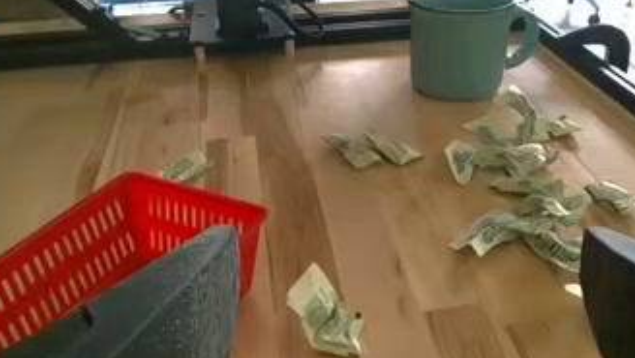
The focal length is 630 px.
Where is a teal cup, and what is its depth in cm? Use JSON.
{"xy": [461, 12], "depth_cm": 60.1}
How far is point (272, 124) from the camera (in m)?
0.60
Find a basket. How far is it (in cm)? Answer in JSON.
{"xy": [144, 211], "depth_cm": 41.8}
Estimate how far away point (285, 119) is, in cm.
61.3
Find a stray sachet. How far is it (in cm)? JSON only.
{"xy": [333, 326], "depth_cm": 37.7}
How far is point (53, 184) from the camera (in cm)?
51.3
